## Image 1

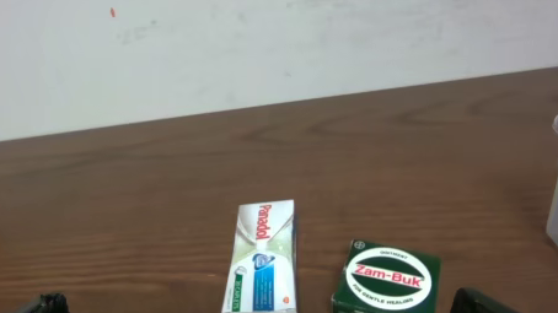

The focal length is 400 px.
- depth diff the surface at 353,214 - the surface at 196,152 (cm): -14
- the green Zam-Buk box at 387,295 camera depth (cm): 26
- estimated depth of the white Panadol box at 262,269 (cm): 28
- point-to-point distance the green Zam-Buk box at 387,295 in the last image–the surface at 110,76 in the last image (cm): 50
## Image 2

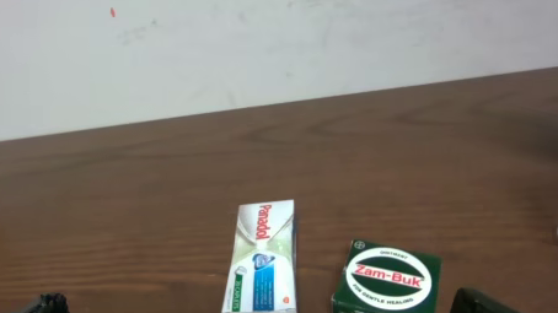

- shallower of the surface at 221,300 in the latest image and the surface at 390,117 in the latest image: surface at 221,300 in the latest image
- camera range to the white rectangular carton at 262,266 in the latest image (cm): 29
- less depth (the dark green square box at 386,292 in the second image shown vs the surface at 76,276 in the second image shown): dark green square box at 386,292 in the second image shown
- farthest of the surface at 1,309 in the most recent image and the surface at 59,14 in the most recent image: surface at 59,14 in the most recent image
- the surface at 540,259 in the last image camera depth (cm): 31
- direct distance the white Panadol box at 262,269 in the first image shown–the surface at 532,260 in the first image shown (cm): 20
